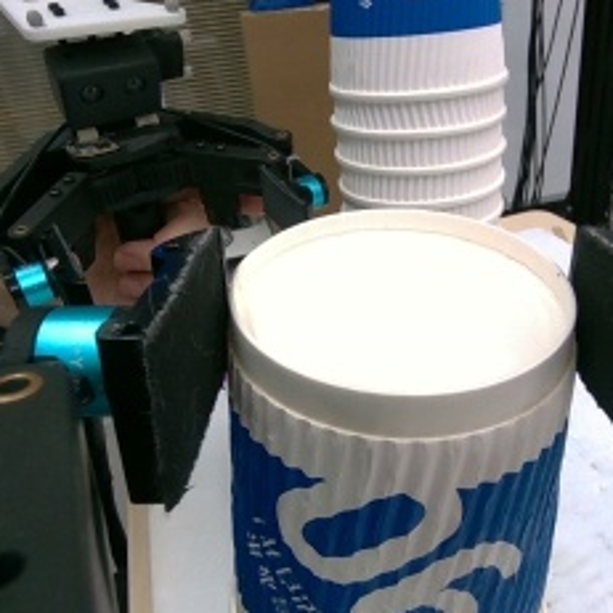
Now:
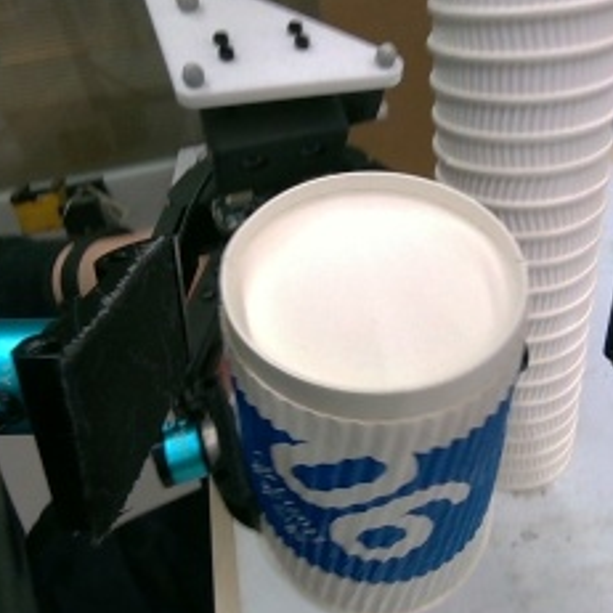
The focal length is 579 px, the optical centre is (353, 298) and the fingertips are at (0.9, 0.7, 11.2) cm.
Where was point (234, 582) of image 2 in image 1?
out of view
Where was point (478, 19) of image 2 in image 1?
[374, 102]
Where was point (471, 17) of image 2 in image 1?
[367, 99]
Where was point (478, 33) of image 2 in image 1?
[375, 113]
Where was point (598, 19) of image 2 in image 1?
[480, 101]
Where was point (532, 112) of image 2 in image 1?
[428, 182]
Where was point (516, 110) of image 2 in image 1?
[414, 180]
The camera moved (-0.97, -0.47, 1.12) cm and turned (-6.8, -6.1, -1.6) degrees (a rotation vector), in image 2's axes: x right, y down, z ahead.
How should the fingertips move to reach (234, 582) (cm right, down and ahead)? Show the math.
In image 1: out of view, so can't triangulate
Depth ≈ 32.0 cm
Right of the camera = (x - centre x) * depth / focal length = (234 - 353) * 32.0 / 579 = -6.6 cm
Down from the camera = (y - centre y) * depth / focal length = (582 - 298) * 32.0 / 579 = 15.7 cm
From the fingertips = (right, down, depth) - fingertips = (-6.6, 15.7, 32.0) - (0.9, 0.7, 11.2) = (-7.5, 15.0, 20.8) cm
Between the fingers? no
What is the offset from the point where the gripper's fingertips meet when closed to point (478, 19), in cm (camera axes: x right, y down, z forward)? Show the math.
In image 1: (374, 102)
Lens distortion: small
With the camera's turn undone = (374, 102) rotated by (6.8, 6.1, 1.6) degrees = (446, 21)
Disparity in x = 446 - 478 = -32 px
Pixels from centre = 446 - 353 = 93 px
Depth = (focal length * move right - pixels from centre * move ahead) / disparity = (579 * (-0.97) - 93 * 1.12) / (-32) = (-561.63 - 104.16) / (-32) = -665.79 / (-32) = 20.8 cm
Right of the camera = (x - centre x) * depth / focal length = (478 - 353) * 20.8 / 579 = 4.5 cm
Down from the camera = (y - centre y) * depth / focal length = (19 - 298) * 20.8 / 579 = -10.0 cm
From the fingertips = (right, down, depth) - fingertips = (4.5, -10.0, 20.8) - (0.9, 0.7, 11.2) = (3.6, -10.7, 9.6) cm
Between the fingers? no
